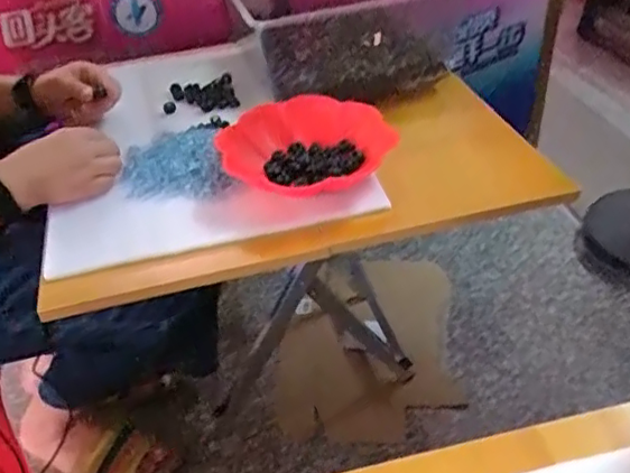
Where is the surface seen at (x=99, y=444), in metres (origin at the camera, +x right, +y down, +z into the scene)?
(-0.350, 0.338, 1.053)

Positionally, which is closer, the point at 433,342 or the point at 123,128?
the point at 123,128

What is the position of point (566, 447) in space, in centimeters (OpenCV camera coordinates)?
(19.0, 15.9, 48.9)

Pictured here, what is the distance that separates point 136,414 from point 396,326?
51.7 cm

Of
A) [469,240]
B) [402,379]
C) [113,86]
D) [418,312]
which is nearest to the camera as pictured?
[113,86]

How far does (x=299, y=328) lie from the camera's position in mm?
1313

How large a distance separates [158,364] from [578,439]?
0.71 metres

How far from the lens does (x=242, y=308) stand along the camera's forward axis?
39.64 inches

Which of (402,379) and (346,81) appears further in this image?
(402,379)

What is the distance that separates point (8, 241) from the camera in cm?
76.0

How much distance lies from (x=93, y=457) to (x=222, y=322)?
31.5 centimetres

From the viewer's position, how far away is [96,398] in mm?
1039

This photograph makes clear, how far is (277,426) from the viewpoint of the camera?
1097mm

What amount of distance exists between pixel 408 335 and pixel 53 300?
783 millimetres

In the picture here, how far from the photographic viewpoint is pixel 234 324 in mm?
1022

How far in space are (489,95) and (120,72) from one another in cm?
92.1

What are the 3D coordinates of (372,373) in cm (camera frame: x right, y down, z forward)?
(10.4, 24.8, 117.1)

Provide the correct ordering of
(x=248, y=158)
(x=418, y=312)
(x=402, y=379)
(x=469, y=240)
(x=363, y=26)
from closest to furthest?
(x=248, y=158)
(x=363, y=26)
(x=402, y=379)
(x=418, y=312)
(x=469, y=240)

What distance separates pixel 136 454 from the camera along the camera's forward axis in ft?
3.47

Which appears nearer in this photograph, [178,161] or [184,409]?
[178,161]

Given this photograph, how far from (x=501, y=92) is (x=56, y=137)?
3.715 ft

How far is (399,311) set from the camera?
1.35 meters

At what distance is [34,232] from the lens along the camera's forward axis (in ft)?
2.57
